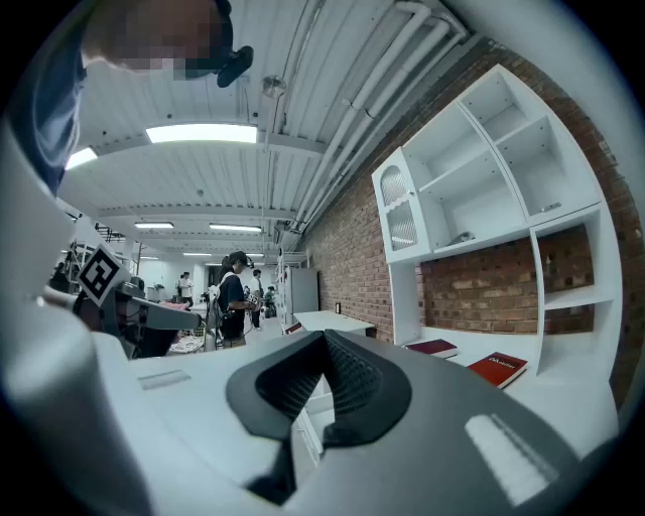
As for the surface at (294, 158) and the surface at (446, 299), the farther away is the surface at (294, 158).
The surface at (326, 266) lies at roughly 261 cm from the camera.
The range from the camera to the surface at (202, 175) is 191 cm.
